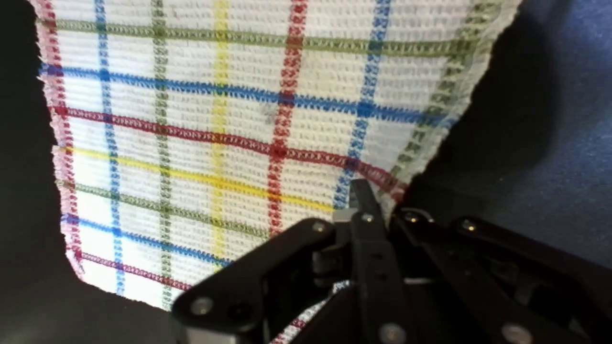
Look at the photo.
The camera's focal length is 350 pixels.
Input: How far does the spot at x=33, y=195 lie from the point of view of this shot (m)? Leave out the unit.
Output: 0.271
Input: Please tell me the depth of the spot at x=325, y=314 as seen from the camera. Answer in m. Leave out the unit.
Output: 0.086
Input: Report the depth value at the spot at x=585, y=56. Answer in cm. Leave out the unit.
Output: 14.6
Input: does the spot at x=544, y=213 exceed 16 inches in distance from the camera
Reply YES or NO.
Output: NO
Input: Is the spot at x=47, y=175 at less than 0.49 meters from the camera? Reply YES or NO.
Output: YES
